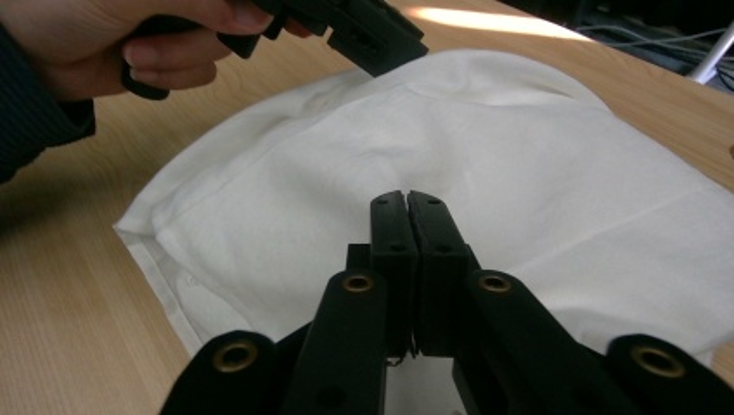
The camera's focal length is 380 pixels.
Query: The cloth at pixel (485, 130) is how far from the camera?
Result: 166 millimeters.
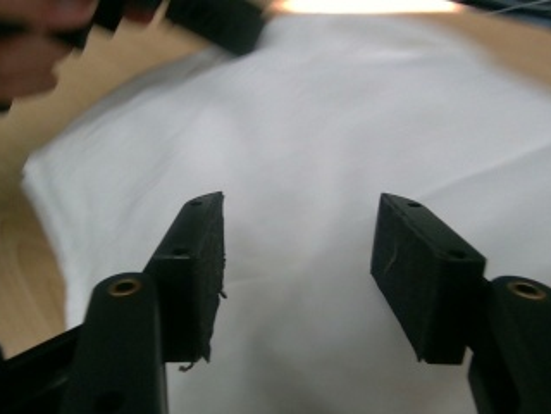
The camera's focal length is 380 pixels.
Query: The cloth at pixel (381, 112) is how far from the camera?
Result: 292 millimeters.
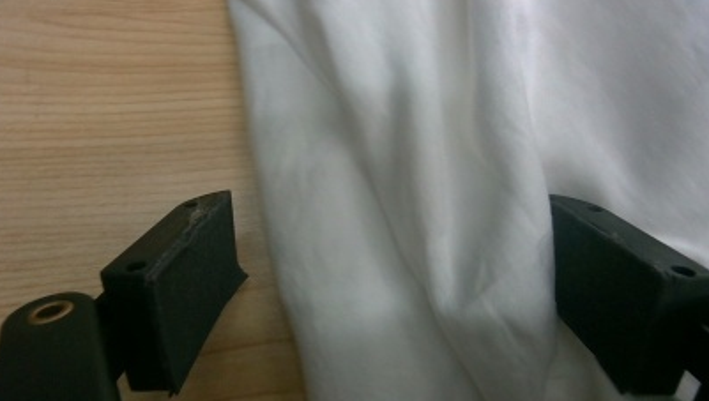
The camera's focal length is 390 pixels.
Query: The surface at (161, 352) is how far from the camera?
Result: 66 millimeters.
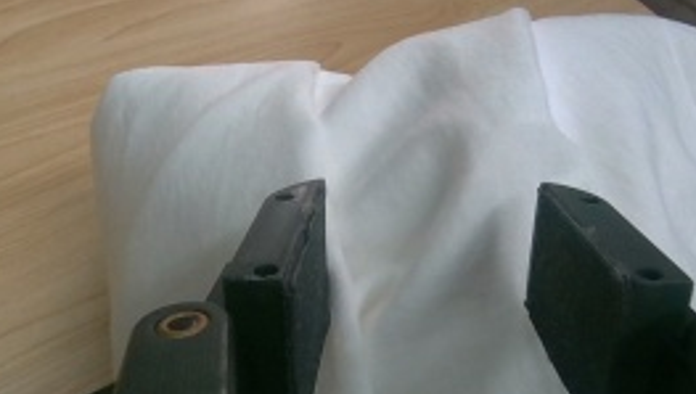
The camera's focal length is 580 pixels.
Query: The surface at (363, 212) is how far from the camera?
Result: 138 millimeters.
